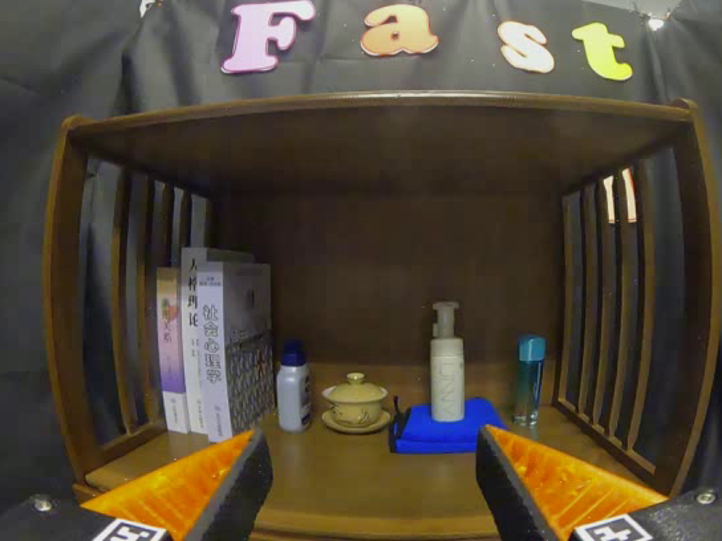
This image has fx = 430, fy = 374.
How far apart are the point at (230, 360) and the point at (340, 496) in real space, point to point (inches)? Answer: 8.3 inches
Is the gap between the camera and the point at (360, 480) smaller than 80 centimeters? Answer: yes
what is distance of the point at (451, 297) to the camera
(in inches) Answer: 24.3 inches
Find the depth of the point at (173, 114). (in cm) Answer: 30.0 centimeters
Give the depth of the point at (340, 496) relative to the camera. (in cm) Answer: 35.9 centimeters
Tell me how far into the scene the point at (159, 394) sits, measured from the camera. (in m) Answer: 0.475 meters
